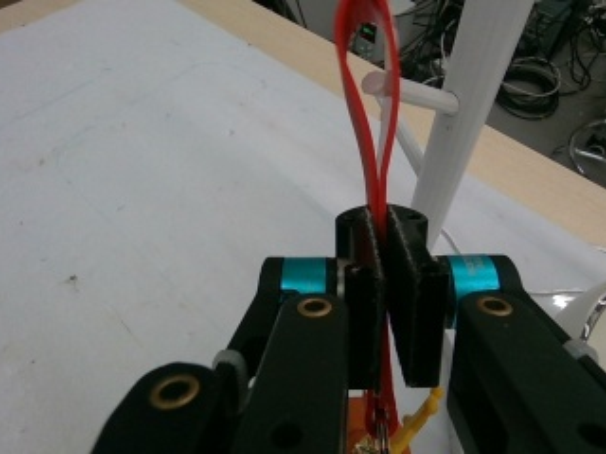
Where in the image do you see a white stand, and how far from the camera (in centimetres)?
(474, 104), 14.4 cm
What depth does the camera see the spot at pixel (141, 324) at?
Approx. 24.8 cm
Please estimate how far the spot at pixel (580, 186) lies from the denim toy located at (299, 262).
Not in the image
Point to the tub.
Not in this picture
